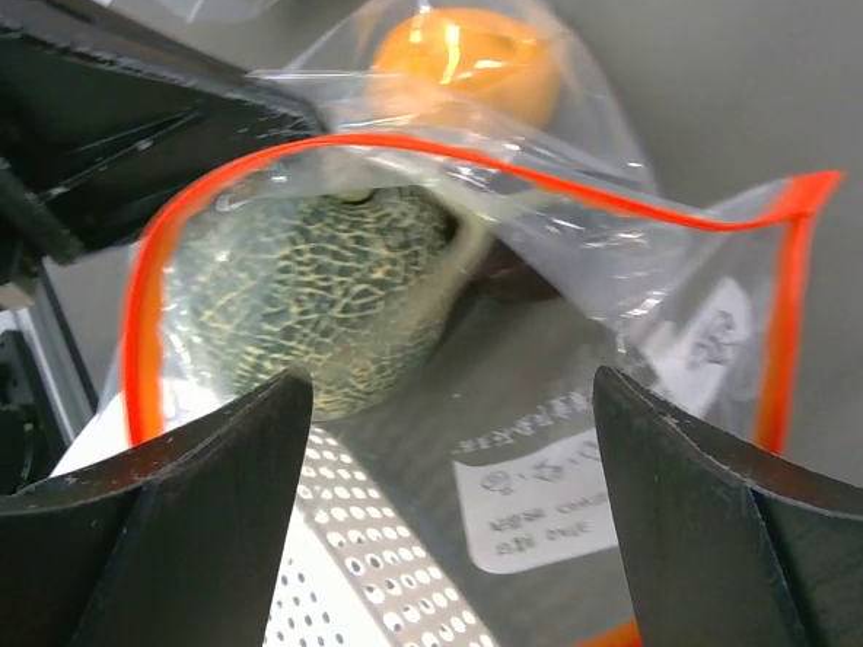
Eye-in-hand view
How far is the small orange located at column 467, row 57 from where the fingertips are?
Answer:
About 12.3 cm.
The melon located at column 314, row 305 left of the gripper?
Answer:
Yes.
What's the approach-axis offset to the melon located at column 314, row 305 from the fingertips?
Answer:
3.8 cm along the approach axis.
